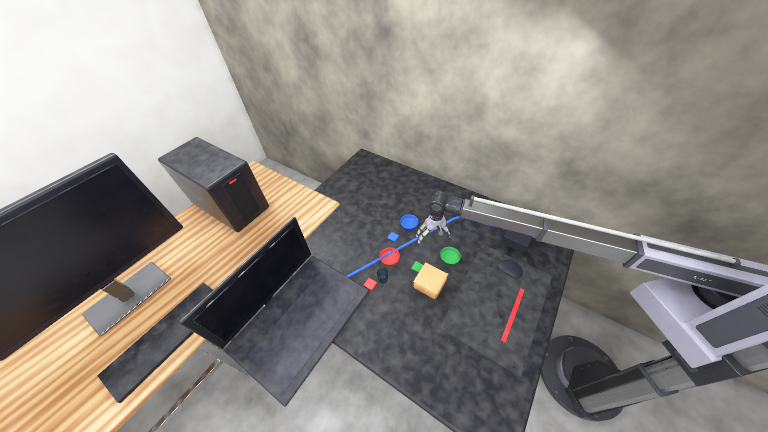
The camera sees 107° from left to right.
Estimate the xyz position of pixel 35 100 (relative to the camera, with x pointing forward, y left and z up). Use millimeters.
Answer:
(1766, 2161, 716)

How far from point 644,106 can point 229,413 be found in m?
2.704

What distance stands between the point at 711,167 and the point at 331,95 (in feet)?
6.920

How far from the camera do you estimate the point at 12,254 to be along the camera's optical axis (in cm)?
103.5

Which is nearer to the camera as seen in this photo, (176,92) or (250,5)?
(250,5)

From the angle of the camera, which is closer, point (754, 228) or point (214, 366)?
point (754, 228)

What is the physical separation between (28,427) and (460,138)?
2.380 m

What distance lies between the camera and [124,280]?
1.543 meters

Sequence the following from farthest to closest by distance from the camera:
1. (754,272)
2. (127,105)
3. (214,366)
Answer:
(127,105) → (214,366) → (754,272)

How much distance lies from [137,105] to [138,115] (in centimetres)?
7.5

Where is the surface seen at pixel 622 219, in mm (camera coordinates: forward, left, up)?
(1529, -1280, -19)

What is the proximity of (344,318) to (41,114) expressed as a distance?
2331 mm

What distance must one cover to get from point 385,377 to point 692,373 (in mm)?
1097

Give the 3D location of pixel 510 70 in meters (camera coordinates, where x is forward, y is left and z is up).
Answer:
(1.354, -0.601, 0.692)

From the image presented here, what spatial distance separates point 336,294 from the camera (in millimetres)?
1445

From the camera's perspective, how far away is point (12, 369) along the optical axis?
127.1 centimetres

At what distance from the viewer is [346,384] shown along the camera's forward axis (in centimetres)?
185.3

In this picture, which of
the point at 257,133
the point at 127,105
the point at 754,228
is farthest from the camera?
the point at 257,133

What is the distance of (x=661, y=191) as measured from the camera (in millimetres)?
1338

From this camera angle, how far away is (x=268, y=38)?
210.1cm

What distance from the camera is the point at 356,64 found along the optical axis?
182.0 cm

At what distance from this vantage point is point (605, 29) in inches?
42.62

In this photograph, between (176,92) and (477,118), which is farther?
(176,92)
